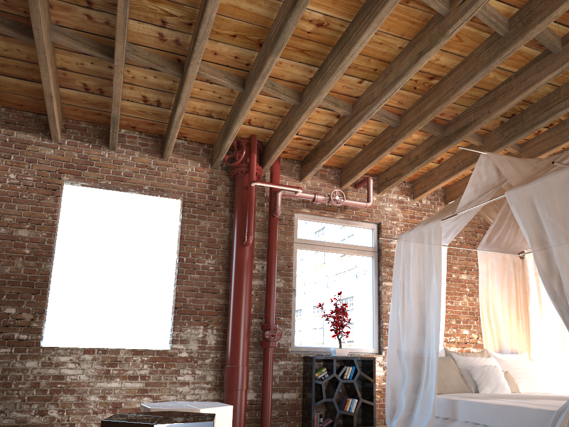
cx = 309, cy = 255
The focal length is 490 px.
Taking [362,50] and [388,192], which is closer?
[362,50]

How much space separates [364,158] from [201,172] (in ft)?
6.61

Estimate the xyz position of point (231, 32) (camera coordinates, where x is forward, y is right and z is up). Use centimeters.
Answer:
(413, -66, 188)

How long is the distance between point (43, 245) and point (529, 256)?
5486 mm

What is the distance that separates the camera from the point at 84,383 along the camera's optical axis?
16.5ft

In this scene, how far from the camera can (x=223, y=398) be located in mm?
5550

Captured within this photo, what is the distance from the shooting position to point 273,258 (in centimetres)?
584

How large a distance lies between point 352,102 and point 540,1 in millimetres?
1974

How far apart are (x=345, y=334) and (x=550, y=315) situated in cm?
235

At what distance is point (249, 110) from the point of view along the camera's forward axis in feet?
15.7

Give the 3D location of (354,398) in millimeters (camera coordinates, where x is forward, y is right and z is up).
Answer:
(6000, 562, -1743)

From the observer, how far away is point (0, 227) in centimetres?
502

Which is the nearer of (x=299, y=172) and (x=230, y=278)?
(x=230, y=278)

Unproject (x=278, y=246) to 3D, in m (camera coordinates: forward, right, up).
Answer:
(6.16, -0.38, 0.12)

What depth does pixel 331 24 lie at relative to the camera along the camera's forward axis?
4.04m

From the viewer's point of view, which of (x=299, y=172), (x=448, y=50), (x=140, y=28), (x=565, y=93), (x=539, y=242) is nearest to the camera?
(x=539, y=242)

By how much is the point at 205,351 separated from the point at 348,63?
3417 mm

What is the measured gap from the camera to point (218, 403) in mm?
3340

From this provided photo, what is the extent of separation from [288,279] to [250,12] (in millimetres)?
3159

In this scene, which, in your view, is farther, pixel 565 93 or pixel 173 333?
pixel 173 333

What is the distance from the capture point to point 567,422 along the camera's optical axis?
312cm

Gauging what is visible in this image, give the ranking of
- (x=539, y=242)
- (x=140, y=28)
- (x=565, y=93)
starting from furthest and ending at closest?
(x=565, y=93) > (x=140, y=28) > (x=539, y=242)

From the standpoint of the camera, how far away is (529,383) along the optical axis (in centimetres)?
521
